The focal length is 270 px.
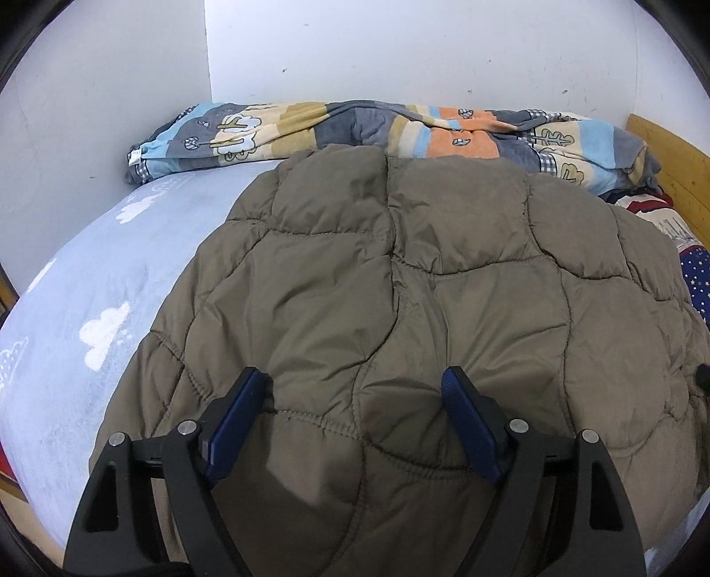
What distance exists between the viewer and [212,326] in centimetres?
11.2

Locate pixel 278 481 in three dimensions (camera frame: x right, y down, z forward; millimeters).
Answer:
(-27, 67, 79)

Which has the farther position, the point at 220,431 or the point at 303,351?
the point at 303,351

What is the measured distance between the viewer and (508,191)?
0.486 feet

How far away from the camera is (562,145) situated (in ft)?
1.612

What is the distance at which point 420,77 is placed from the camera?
0.750 metres

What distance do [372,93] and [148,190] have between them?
2.755 feet

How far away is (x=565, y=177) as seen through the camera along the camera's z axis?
48.0 cm

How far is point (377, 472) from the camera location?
0.271 feet

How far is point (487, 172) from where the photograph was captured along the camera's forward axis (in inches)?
6.24

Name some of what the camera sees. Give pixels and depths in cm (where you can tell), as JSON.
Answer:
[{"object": "pale blue bed sheet", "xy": [88, 289]}, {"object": "large olive-brown quilted jacket", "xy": [398, 285], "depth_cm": 12.5}, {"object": "rolled patterned blanket", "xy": [356, 128], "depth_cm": 55.4}]

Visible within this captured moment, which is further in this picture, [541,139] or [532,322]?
[541,139]

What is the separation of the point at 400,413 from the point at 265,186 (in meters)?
0.161

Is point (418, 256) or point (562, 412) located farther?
point (418, 256)

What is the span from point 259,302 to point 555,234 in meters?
0.170

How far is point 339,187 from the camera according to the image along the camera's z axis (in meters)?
0.150

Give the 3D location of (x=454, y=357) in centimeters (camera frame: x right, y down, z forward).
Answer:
(4.3, 2.6, 11.0)

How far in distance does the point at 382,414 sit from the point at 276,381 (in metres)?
0.044
